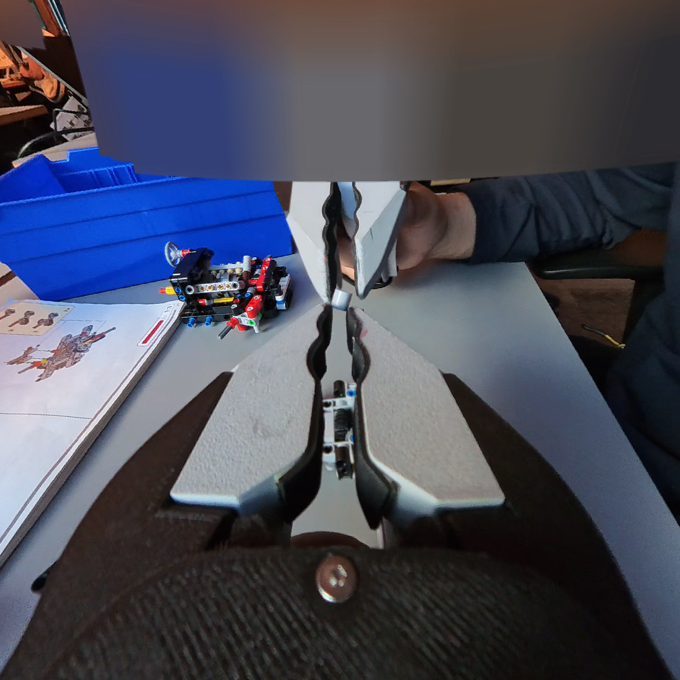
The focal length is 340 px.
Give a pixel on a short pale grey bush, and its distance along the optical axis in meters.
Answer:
(341,299), 0.150 meters

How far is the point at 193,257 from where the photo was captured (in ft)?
1.001

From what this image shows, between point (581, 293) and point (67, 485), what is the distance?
5.654 ft

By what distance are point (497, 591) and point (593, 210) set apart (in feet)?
1.345

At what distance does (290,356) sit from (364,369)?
0.023 metres

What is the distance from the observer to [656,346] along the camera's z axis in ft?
0.808

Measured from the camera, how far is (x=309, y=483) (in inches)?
2.93

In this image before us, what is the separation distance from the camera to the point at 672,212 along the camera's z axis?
0.227 m

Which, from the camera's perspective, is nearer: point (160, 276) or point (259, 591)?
point (259, 591)

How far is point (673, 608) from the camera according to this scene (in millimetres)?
141

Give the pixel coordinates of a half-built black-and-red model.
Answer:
[229, 286]

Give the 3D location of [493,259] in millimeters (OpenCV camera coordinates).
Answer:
(158, -83, 350)

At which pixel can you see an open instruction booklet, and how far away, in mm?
(22, 395), 251 mm

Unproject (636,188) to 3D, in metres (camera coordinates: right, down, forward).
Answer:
(0.268, -0.137, 0.309)

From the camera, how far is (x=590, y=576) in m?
0.054

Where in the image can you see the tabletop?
[440, 330]

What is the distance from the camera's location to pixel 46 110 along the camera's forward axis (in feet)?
5.498

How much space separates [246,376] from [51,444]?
0.209 metres

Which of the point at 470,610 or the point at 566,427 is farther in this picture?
the point at 566,427

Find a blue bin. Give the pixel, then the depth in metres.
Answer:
(110, 216), 0.314 metres

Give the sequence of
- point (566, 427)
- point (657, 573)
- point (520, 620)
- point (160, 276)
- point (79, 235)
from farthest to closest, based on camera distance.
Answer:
point (160, 276), point (79, 235), point (566, 427), point (657, 573), point (520, 620)

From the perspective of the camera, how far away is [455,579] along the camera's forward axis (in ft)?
0.163
